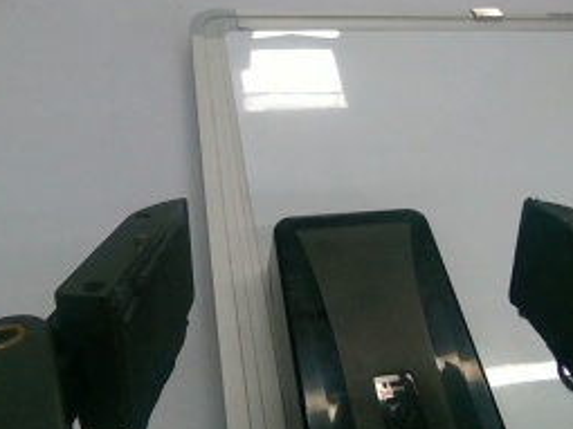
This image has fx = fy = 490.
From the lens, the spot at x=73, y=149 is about 21 centimeters away.
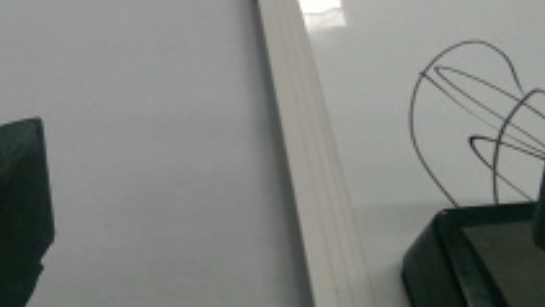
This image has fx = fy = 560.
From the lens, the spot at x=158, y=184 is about 18 centimeters away.
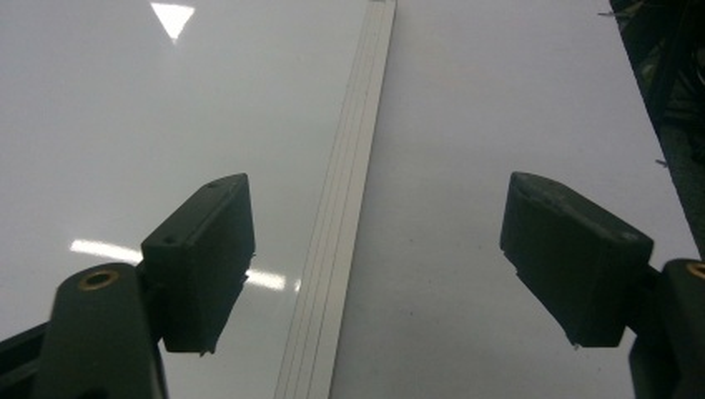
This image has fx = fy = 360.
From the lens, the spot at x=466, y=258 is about 15 centimeters away.
